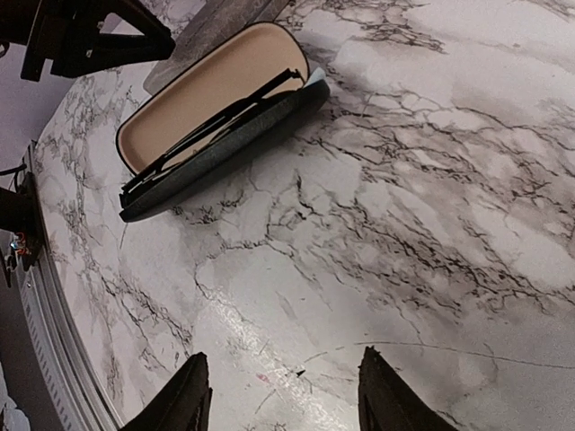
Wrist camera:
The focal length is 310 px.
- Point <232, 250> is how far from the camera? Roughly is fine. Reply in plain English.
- In camera coordinates, point <232, 250> has a depth of 20 cm.
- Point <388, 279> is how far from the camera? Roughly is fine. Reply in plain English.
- In camera coordinates, point <388, 279> has a depth of 15 cm.
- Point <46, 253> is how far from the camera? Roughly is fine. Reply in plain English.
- In camera coordinates, point <46, 253> has a depth of 33 cm.
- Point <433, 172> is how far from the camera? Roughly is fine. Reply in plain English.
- In camera coordinates, point <433, 172> has a depth of 16 cm.
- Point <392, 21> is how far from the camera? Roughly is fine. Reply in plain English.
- In camera coordinates, point <392, 21> has a depth of 20 cm.
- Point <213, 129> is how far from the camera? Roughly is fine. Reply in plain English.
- In camera coordinates, point <213, 129> has a depth of 18 cm.
